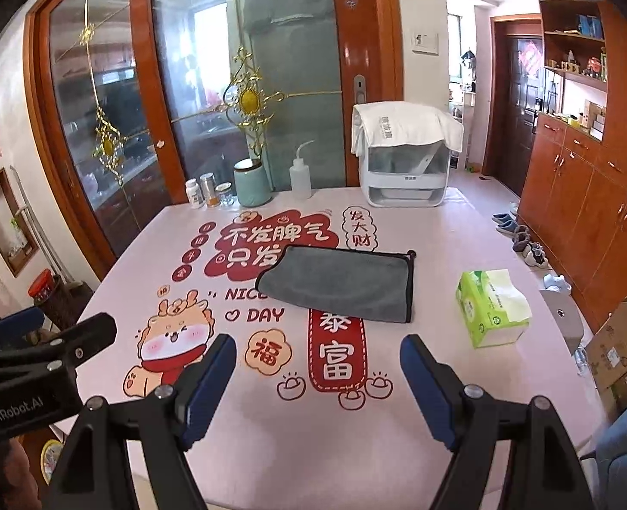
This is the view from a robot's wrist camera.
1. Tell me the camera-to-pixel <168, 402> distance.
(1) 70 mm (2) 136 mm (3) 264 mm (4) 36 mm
(1)
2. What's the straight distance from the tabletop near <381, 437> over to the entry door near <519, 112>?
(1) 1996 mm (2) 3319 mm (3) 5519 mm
(2)
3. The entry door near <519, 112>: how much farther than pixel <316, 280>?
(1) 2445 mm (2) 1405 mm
(2)
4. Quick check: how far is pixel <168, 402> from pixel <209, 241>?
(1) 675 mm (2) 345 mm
(1)
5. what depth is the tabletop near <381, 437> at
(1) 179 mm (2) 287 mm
(2)
